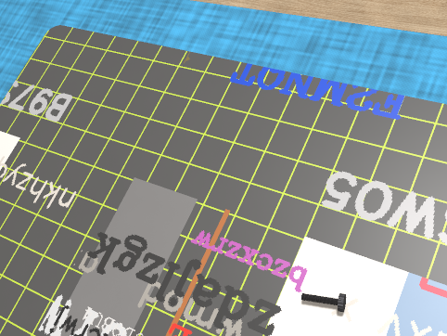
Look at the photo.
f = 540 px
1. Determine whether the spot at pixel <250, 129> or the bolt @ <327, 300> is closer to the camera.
That would be the bolt @ <327, 300>.
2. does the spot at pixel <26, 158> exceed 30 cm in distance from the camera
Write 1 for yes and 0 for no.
1
